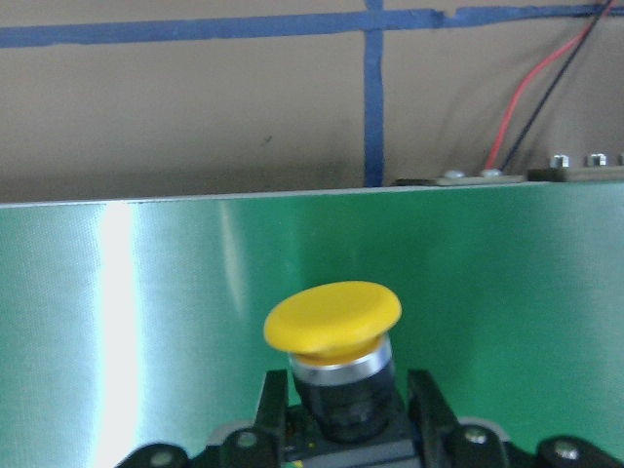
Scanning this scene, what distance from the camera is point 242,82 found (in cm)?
23.5

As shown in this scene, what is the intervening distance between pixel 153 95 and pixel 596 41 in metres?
0.231

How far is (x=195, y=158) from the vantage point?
240mm

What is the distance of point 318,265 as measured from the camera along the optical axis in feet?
0.583

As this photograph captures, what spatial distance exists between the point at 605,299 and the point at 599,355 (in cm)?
2.3

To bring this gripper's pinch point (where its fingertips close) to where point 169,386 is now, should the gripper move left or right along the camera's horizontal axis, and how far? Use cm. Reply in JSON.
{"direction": "left", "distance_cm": 7.0}

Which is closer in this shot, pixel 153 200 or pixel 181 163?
pixel 153 200

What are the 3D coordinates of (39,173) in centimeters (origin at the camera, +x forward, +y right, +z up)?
(24.0, -14.6, 3.2)

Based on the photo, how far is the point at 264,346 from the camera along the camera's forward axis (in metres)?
0.182

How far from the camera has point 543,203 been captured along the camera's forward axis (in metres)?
0.174

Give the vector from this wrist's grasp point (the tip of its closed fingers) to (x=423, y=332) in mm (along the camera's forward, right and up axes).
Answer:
(21, 32, 18)

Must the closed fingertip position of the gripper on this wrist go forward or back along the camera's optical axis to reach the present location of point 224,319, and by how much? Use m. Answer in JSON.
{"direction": "forward", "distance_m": 0.020}

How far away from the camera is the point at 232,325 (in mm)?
180

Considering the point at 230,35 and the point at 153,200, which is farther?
the point at 230,35

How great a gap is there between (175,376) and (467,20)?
0.719 ft

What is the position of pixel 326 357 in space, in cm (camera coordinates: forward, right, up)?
(12.9, 0.3, -3.5)

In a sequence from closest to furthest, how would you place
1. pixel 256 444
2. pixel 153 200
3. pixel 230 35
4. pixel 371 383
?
pixel 256 444
pixel 371 383
pixel 153 200
pixel 230 35

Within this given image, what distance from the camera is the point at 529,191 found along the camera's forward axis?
0.569 ft

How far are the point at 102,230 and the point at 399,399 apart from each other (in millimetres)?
125

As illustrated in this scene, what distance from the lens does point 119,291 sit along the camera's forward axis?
17.8cm

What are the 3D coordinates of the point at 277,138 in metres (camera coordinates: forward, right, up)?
(0.239, -0.019, 0.050)

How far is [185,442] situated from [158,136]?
14.9 cm

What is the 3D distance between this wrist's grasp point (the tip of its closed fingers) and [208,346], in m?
0.059

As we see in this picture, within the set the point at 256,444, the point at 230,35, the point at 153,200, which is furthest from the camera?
the point at 230,35

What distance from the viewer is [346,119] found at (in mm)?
237

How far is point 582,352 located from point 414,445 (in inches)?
4.38
